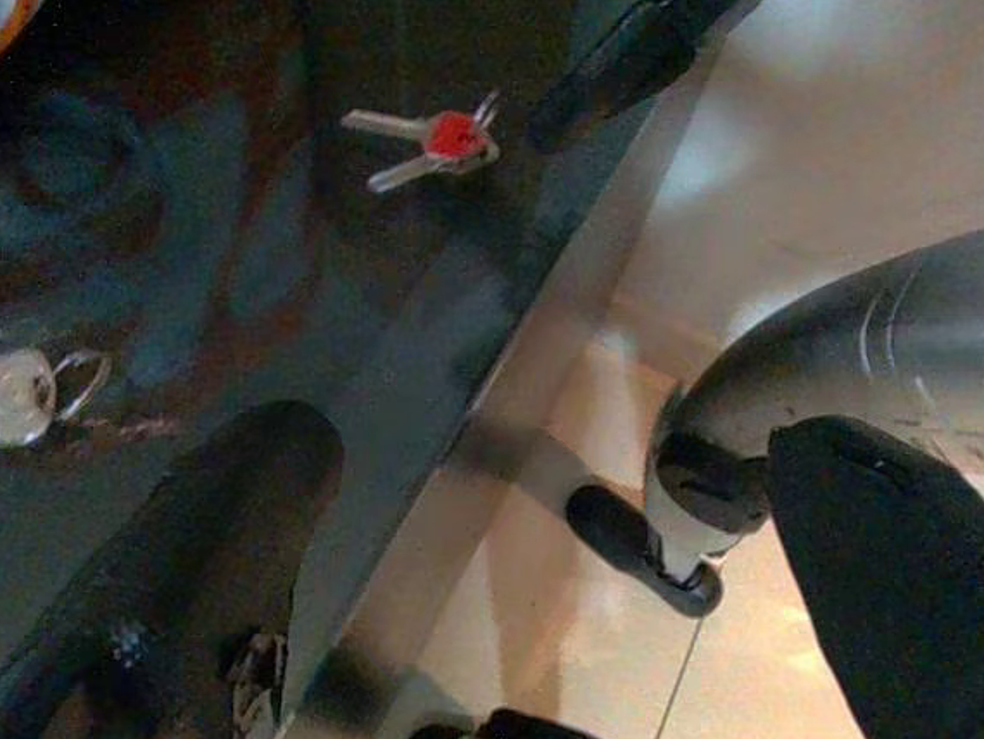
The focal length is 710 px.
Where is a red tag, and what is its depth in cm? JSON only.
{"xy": [454, 138], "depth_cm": 26.4}
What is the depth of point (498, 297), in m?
0.250
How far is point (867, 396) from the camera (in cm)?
31.5
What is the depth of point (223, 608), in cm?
6.8
